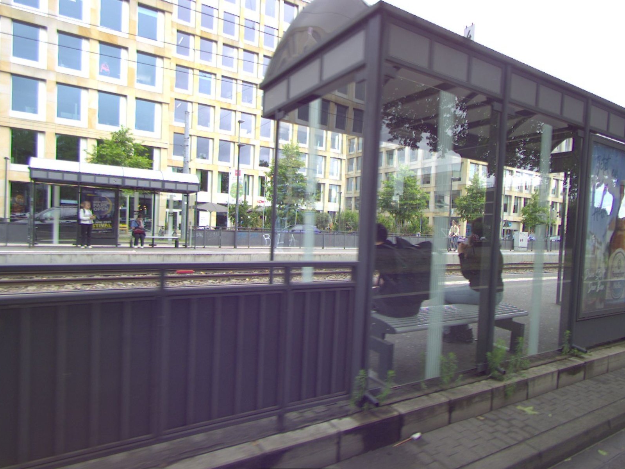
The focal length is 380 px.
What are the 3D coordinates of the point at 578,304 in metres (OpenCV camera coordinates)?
(2.81, 0.71, 4.18)

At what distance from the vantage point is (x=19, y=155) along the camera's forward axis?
56.1 m

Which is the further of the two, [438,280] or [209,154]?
[209,154]

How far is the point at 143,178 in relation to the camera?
13.9 meters

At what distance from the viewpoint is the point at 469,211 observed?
4513cm

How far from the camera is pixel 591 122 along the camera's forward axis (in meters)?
4.13

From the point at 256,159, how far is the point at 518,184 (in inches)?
1660

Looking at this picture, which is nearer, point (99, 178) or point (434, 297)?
point (434, 297)

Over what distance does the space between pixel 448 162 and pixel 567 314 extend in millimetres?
2367

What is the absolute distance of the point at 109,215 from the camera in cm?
1487

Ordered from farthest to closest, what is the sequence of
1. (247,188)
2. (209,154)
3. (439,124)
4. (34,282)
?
(247,188), (209,154), (34,282), (439,124)

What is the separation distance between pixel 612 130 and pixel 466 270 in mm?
2369

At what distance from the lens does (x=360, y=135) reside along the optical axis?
8.24 ft

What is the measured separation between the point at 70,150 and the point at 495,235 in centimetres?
6925

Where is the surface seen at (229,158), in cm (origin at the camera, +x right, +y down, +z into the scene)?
(-1041, -914, 4754)

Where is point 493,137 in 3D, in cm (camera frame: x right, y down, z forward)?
(151, -78, 328)

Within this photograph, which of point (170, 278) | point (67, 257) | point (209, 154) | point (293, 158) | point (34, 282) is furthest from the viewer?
point (209, 154)

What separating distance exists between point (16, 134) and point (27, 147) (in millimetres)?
2193

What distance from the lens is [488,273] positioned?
3288mm

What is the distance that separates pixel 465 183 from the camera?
55002 mm

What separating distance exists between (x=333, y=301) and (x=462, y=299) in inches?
87.6

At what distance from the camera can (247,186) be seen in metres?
49.1
